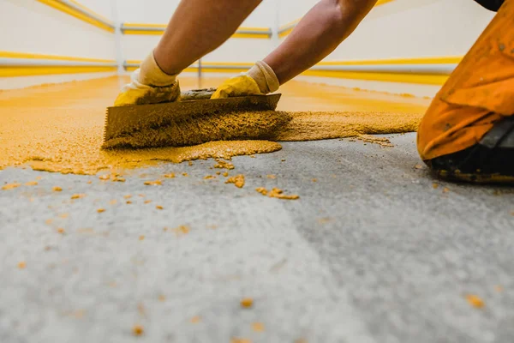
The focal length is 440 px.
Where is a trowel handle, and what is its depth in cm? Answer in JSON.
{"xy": [197, 94], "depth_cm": 124.0}
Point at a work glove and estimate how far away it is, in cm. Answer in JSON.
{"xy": [249, 82], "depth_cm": 120.2}
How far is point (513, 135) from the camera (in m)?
0.779
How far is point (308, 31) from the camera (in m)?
1.203
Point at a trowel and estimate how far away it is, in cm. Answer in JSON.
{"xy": [179, 111], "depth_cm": 107.1}
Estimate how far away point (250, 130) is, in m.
1.129
